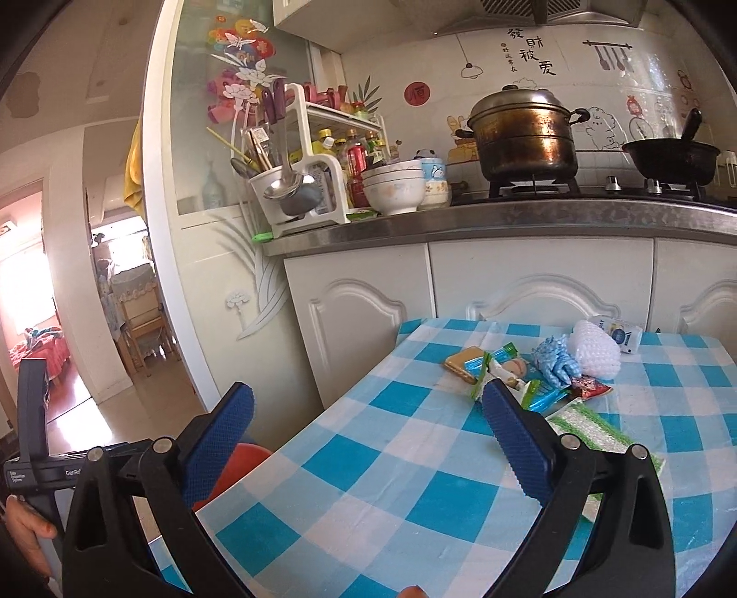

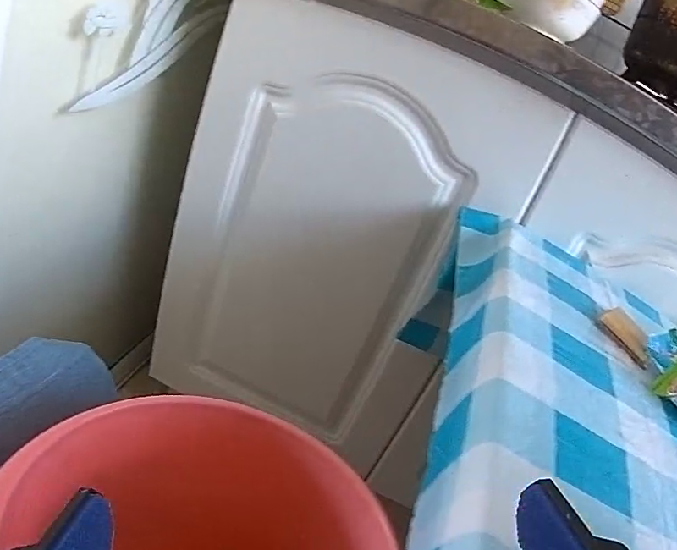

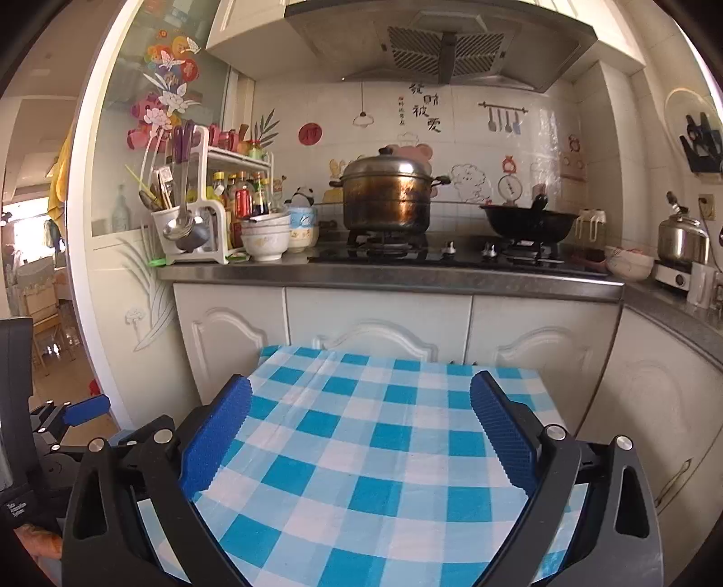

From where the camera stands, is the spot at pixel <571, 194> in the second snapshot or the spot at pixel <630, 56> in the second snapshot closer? the spot at pixel <571, 194> in the second snapshot
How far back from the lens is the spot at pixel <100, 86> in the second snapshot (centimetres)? 52.9 centimetres
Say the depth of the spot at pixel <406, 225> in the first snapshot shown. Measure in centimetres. 47.7 centimetres
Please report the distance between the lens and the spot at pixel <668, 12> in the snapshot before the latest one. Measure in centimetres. 55.5 centimetres
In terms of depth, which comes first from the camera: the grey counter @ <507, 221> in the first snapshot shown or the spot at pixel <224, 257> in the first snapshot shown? the grey counter @ <507, 221> in the first snapshot shown
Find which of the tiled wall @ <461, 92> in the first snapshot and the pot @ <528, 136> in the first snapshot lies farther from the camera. the tiled wall
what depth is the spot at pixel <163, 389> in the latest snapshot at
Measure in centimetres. 72.5 centimetres
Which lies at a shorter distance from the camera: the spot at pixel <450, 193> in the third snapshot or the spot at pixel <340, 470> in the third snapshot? the spot at pixel <340, 470> in the third snapshot
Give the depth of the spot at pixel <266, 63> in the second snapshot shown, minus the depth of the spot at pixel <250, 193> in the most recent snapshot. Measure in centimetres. -19.4 centimetres
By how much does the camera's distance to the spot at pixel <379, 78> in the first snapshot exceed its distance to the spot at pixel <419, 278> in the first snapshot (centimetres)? 34.6 centimetres
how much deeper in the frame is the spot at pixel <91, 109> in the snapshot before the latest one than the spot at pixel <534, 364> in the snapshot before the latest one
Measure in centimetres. 23.0 centimetres
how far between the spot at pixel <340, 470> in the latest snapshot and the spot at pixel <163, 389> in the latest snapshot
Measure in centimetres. 77.2 centimetres
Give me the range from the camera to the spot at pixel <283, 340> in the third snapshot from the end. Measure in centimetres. 82.3 centimetres
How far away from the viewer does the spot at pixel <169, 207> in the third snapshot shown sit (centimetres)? 54.3 centimetres
